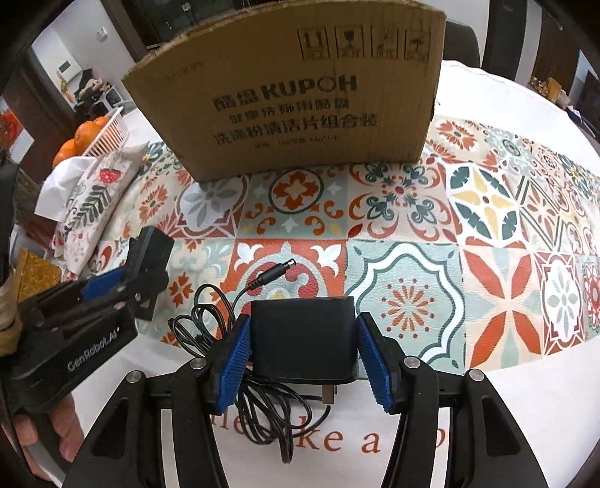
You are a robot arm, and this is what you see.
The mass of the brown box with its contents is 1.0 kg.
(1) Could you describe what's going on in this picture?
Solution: A gripper with blue pads is around a black power adapter with a coiled black cable, above a table covered with a colourful tile-patterned cloth. A brown cardboard box stands behind it, and another gripper labelled GenRobot.AI is on the left. Some orange fruit in a basket can be seen in the background.
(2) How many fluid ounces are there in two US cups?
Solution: 16 fluid ounces
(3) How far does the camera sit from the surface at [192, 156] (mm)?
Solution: roughly 186 millimetres
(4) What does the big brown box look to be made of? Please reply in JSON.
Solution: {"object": "brown box", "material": "cardboard"}
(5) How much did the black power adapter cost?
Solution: The photo can't tell me that.
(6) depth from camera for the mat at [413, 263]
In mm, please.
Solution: roughly 156 millimetres
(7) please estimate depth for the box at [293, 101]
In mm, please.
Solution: roughly 137 millimetres
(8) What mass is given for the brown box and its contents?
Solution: The brown box and its contents have a given mass of 1.0 kg.
